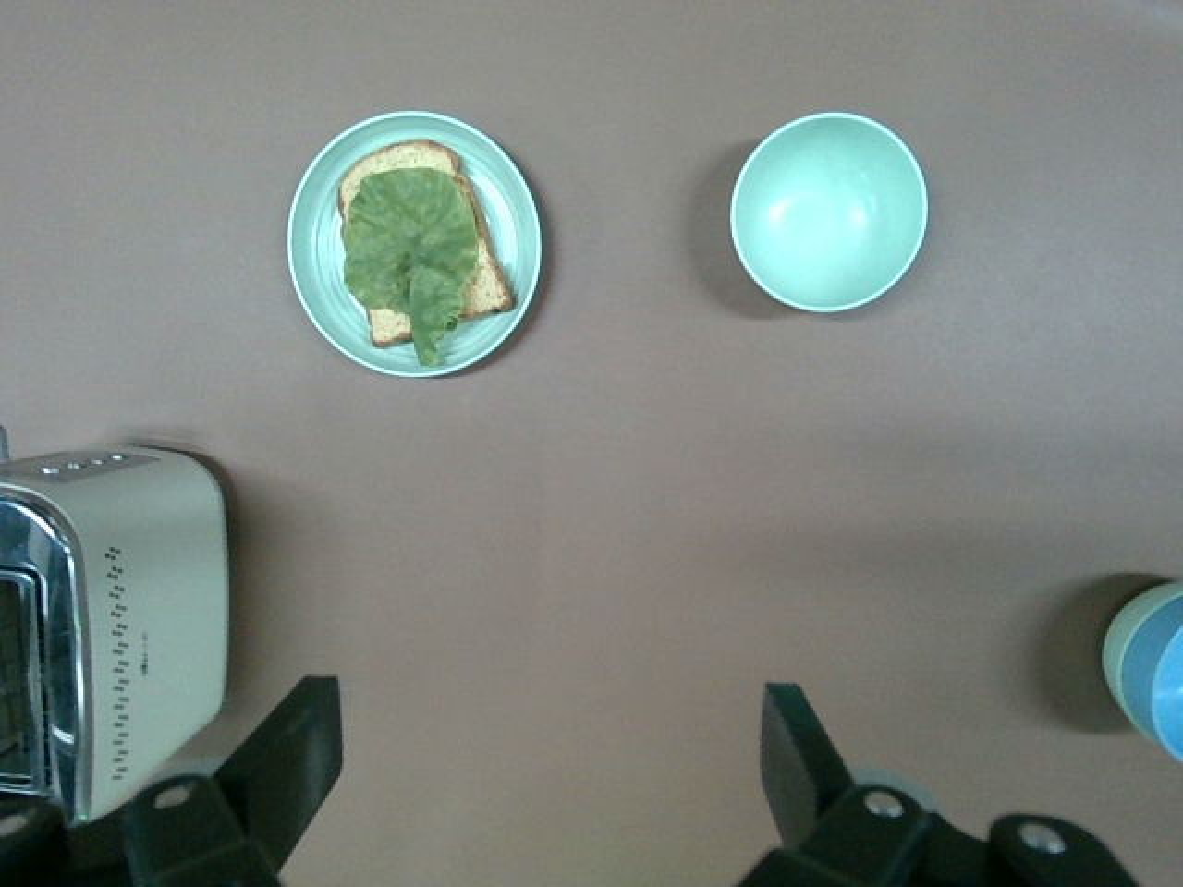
In the real world, how wide is the green bowl at pixel (832, 194)?
Answer:
around 5 inches
Distance of the green bowl at pixel (832, 194) from the lens?
Answer:
around 21 inches
